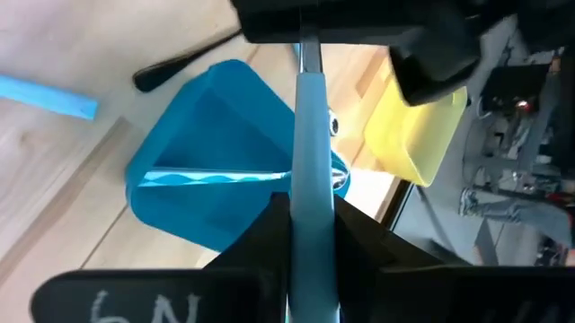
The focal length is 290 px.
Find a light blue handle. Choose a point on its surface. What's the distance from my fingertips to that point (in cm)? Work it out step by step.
Where the fingertips would meet: pixel (313, 210), depth ≈ 10.9 cm
Light blue handle: pixel (314, 304), depth ≈ 7.3 cm
Ahead = object depth - fingertip depth = 7.3 - 10.9 = -3.6 cm
Right of the fingertips ≈ -0.3 cm
Down from the fingertips ≈ 1.8 cm
Distance = √(ahead² + right² + down²) = √((-3.6)² + (-0.3)² + 1.8²) = 4.0 cm
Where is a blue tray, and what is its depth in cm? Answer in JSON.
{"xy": [222, 130], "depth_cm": 27.3}
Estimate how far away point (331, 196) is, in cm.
8.5
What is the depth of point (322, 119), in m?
0.086
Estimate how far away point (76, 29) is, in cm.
19.3
